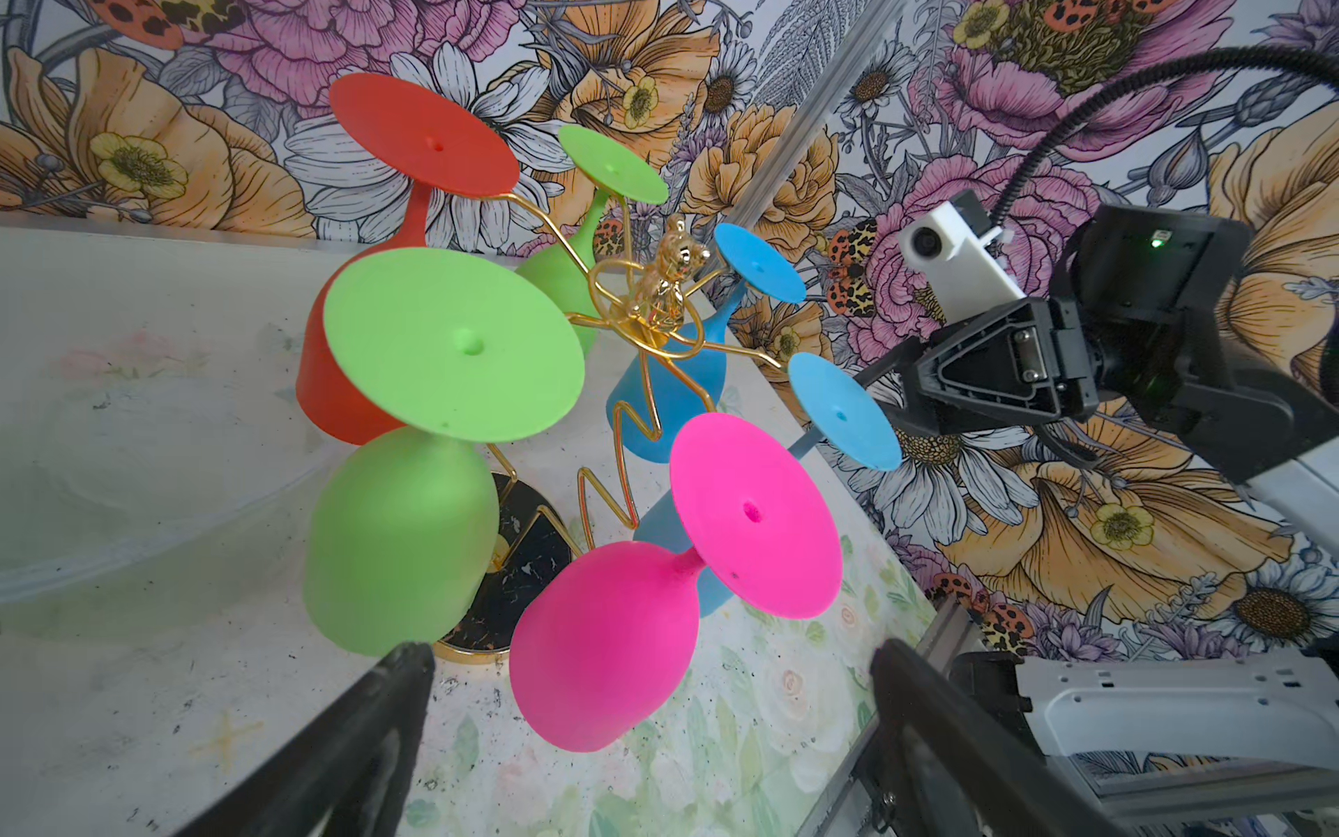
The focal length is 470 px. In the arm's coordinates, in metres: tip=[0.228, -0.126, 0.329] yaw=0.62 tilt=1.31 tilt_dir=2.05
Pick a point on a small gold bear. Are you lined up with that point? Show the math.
Small gold bear: pixel (670, 267)
Going straight down, the gripper lands: below the picture
Offset right in the picture: about 0.012 m
Offset up in the picture: about 0.166 m
Picture right, in the arm's axes = (cos(yaw), sin(yaw)) = (cos(0.62), sin(0.62)) = (0.814, 0.581)
Picture up, in the arm's axes = (-sin(yaw), cos(yaw)) = (-0.581, 0.814)
Move = offset right * picture right + offset up * picture up = 0.012 * (0.814, 0.581) + 0.166 * (-0.581, 0.814) = (-0.087, 0.142) m
New position = tip + move = (0.228, -0.126) + (-0.087, 0.142) = (0.141, 0.016) m
Length of the move = sqrt((-0.087)^2 + 0.142^2) = 0.167 m
Lined up (within 0.02 m)? 0.167 >= 0.02, so no
